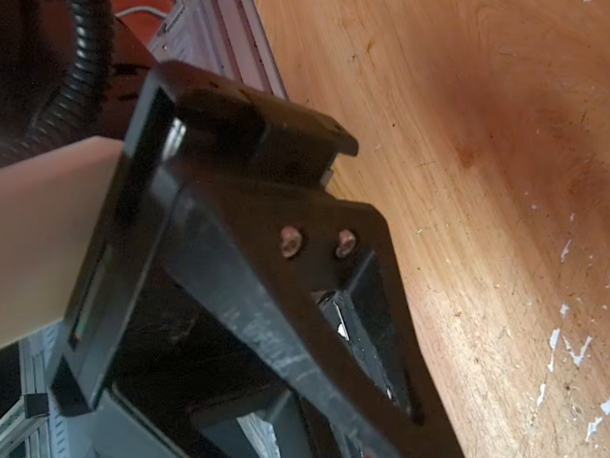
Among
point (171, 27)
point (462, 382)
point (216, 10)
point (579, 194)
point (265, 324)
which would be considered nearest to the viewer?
point (265, 324)

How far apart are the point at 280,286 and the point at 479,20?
0.294m

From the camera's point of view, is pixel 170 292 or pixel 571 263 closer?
pixel 170 292

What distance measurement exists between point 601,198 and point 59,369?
0.854ft

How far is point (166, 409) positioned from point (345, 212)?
7.2 cm

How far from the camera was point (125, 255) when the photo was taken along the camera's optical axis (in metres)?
0.122

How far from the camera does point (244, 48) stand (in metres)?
0.504

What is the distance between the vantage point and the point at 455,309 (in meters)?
0.294

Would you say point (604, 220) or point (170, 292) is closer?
point (170, 292)

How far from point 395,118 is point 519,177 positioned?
111 millimetres

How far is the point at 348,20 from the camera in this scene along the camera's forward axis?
0.411 m

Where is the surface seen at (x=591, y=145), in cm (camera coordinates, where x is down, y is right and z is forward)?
(-4.5, 16.6, 25.4)

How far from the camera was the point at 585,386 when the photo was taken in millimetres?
232

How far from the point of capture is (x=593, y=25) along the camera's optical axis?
267 mm

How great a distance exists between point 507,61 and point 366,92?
11.5 centimetres

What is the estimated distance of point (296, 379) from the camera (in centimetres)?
9.6

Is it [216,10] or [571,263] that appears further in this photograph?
[216,10]

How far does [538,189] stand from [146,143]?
23.3cm

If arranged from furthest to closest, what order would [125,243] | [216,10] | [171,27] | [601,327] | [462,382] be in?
[171,27] → [216,10] → [462,382] → [601,327] → [125,243]

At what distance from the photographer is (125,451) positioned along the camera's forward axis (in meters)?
0.135

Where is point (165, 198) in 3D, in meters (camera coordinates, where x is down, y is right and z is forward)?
(-0.006, -0.030, 0.114)

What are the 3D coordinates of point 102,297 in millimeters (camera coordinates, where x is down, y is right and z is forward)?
(16, -49, 127)

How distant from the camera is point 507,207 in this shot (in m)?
0.282
